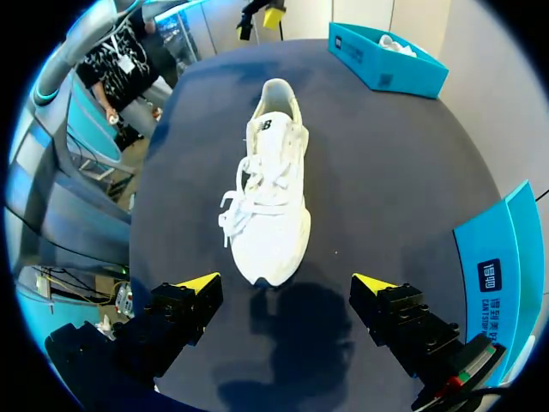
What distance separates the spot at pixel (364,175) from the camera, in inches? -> 11.3 inches.
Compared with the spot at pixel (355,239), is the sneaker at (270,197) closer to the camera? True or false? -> True.
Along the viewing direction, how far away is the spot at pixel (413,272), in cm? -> 22.0 centimetres.
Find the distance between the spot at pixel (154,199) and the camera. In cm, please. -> 30.5 centimetres.
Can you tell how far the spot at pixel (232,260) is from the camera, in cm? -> 25.3 centimetres.
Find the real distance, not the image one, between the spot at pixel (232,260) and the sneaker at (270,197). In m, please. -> 0.118 metres.
